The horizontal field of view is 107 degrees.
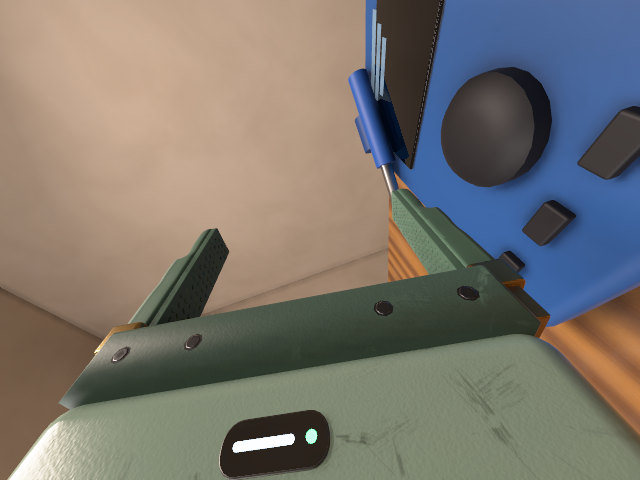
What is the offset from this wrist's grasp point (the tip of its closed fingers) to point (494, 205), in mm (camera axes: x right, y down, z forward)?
(157, -18, 47)

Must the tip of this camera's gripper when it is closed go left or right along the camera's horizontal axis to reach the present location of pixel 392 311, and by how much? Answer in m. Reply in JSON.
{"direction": "right", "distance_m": 0.027}

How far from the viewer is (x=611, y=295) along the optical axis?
0.148 metres

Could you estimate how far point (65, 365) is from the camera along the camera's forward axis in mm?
1583

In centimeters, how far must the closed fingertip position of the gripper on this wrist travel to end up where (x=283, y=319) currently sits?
9.5

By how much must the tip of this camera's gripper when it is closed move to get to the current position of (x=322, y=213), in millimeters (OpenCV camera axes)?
(27, -181, 1557)

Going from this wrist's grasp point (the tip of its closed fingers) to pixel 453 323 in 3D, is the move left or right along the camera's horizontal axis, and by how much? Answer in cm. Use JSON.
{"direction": "right", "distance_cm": 3.9}

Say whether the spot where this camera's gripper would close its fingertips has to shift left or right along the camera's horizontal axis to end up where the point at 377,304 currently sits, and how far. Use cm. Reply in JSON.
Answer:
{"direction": "right", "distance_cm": 2.4}

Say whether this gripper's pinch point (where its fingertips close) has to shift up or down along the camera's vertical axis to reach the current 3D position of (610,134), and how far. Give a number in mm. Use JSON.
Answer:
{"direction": "up", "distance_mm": 39}

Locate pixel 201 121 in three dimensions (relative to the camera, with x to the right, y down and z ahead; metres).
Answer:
(-0.579, -0.579, 1.149)

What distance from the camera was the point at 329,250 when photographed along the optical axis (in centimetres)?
197.5

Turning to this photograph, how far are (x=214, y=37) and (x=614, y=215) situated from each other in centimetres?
132.7

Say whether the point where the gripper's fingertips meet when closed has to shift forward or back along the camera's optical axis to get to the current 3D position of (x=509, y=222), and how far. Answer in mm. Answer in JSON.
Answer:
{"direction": "forward", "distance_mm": 39}

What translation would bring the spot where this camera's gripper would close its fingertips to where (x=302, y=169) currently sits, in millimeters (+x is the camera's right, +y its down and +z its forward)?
(-99, -424, 1300)

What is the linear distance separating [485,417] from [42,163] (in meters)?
1.711

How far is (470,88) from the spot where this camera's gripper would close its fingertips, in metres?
0.147

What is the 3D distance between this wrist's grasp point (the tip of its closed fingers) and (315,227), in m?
1.624

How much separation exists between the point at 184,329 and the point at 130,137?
4.737 ft

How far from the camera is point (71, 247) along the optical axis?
4.466 feet

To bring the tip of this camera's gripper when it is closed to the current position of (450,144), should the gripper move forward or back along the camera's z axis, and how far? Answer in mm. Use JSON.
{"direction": "forward", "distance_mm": 39}
